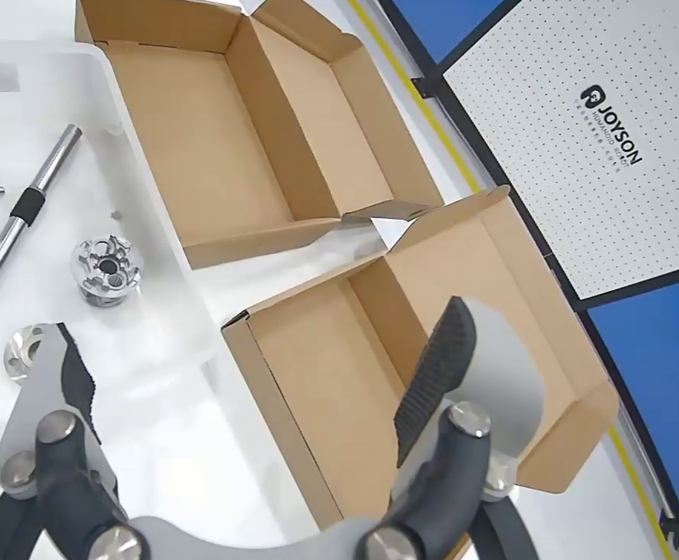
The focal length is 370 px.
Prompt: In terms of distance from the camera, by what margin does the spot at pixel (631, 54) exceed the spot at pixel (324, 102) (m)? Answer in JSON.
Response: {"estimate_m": 1.073}

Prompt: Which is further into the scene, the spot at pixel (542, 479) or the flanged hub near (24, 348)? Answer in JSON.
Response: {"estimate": "spot at pixel (542, 479)"}

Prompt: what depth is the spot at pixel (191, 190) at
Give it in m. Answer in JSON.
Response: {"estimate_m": 0.409}

